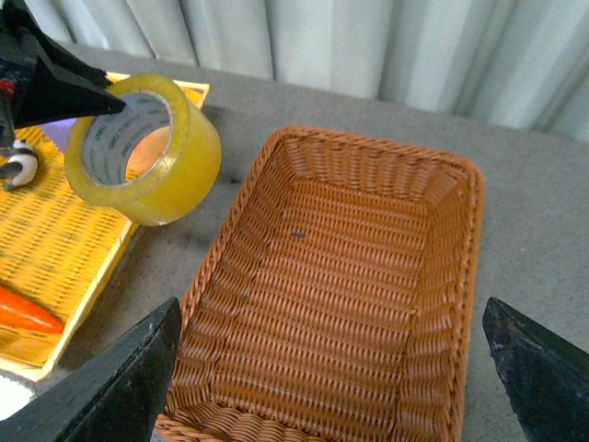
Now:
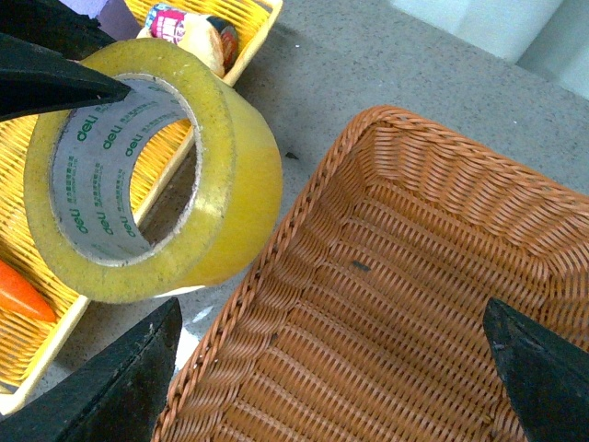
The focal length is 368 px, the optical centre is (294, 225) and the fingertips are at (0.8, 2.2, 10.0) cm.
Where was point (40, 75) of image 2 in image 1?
[85, 88]
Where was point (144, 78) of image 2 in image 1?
[134, 93]
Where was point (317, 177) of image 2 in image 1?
[251, 174]
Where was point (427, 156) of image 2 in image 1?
[325, 152]
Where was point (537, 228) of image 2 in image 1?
[409, 180]
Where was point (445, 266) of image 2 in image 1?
[357, 221]
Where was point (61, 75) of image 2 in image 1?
[94, 90]
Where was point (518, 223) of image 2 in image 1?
[396, 180]
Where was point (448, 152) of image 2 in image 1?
[336, 144]
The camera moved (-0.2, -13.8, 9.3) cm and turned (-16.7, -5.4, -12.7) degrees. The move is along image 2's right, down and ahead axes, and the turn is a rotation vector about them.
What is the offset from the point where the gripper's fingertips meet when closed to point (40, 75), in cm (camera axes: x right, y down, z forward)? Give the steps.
Same point in image 1: (85, 88)
Lens distortion: small
Corrected for the turn = (85, 88) rotated by (16.7, 5.4, 12.7) degrees = (146, -90)
Disparity in y = -90 − 75 = -165 px
Pixels from centre = -90 − 225 = -315 px
Depth = (focal length × move down − pixels from centre × move ahead) ÷ disparity = (368 × (-13.8) − (-315) × 9.3) ÷ (-165) = (-5078.4 − (-2929.5)) ÷ (-165) = -2148.9 ÷ (-165) = 13.0 cm
Right of the camera ≈ -9.1 cm
Down from the camera ≈ -5.4 cm
Offset = (right, down, depth) − fingertips = (-9.1, -5.4, 13.0) − (0.8, 2.2, 10.0) = (-9.9, -7.6, 3.0) cm
Would closing now pinch that exact spot? no
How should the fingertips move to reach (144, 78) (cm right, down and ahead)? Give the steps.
Same point in image 1: (134, 93)
Lens distortion: small
Corrected for the turn = (134, 93) rotated by (16.7, 5.4, 12.7) degrees = (199, -74)
Disparity in y = -74 − 78 = -152 px
Pixels from centre = -74 − 225 = -299 px
Depth = (focal length × move down − pixels from centre × move ahead) ÷ disparity = (368 × (-13.8) − (-299) × 9.3) ÷ (-152) = (-5078.4 − (-2780.7)) ÷ (-152) = -2297.7 ÷ (-152) = 15.1 cm
Right of the camera ≈ -6.3 cm
Down from the camera ≈ -6.1 cm
Offset = (right, down, depth) − fingertips = (-6.3, -6.1, 15.1) − (0.8, 2.2, 10.0) = (-7.1, -8.3, 5.1) cm
Would closing now pinch that exact spot? no
